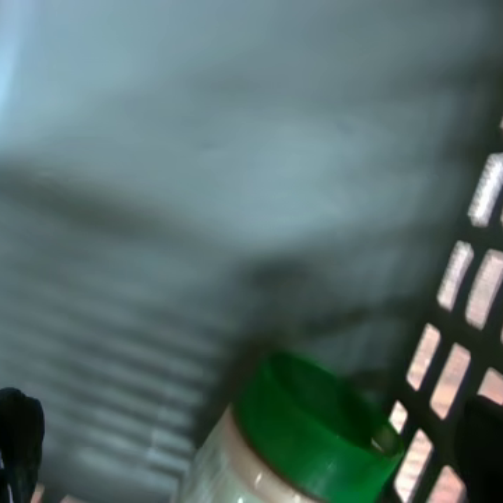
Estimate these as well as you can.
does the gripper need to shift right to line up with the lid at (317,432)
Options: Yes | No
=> Yes
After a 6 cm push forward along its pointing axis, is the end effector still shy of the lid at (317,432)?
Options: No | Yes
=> No
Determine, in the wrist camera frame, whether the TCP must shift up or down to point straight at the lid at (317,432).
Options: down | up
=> down
